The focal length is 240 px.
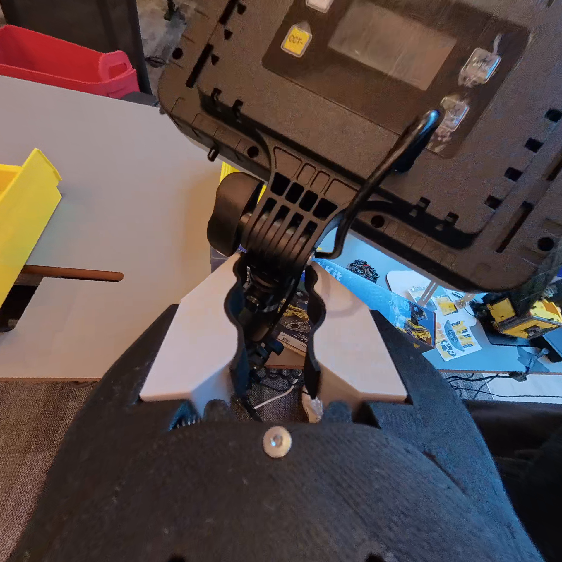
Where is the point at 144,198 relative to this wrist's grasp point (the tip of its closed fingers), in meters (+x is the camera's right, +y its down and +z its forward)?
(-0.301, -0.168, 0.366)

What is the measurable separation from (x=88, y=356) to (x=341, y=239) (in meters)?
0.411

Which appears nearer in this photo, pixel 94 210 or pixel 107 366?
pixel 107 366

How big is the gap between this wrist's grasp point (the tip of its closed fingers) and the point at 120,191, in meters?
0.535

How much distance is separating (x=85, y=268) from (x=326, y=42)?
483 mm

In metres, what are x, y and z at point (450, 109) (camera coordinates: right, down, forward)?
(0.066, -0.067, 0.092)

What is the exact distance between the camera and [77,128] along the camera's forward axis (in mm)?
588

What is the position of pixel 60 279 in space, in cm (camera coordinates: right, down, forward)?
(-36.7, -0.3, 39.3)

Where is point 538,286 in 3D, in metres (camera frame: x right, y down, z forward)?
(0.551, 0.012, 0.505)

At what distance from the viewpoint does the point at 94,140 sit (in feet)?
1.898

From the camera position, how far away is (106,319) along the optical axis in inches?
14.83

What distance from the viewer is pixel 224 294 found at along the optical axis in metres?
0.100

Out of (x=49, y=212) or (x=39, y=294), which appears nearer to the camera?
(x=39, y=294)

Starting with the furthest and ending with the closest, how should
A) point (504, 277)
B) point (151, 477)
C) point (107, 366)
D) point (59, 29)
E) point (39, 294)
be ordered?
point (59, 29) > point (39, 294) > point (107, 366) > point (504, 277) > point (151, 477)

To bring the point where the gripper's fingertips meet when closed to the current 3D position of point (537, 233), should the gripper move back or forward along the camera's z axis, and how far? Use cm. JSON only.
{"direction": "back", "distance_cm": 6.3}

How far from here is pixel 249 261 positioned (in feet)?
0.414

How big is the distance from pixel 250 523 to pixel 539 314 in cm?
78.6

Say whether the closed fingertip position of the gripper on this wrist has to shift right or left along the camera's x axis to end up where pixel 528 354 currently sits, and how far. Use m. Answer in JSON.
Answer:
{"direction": "right", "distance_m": 0.630}

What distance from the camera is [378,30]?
0.096m

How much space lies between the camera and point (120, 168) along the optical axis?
550mm

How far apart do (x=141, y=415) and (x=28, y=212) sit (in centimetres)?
52.6

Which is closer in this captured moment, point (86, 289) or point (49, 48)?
point (86, 289)

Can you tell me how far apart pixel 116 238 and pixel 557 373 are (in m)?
1.068

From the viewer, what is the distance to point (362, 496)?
43 mm

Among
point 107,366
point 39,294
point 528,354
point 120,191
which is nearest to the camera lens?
point 107,366

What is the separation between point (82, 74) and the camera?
0.879 m

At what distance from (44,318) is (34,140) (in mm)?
467
